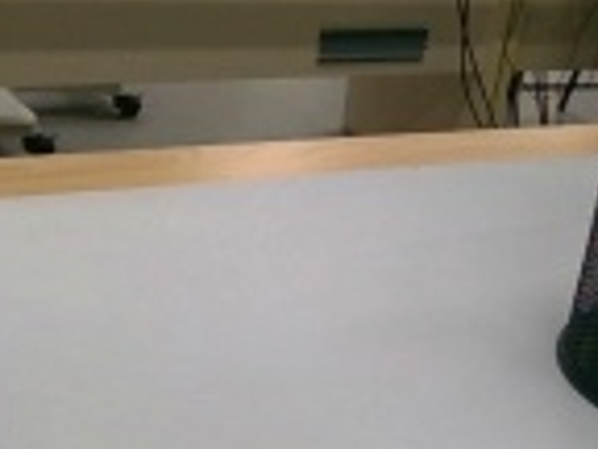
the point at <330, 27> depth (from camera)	1.578 m
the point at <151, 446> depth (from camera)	0.264 m
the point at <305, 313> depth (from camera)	0.341 m
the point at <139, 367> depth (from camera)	0.300 m
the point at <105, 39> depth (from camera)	1.450 m
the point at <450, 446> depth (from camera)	0.276 m
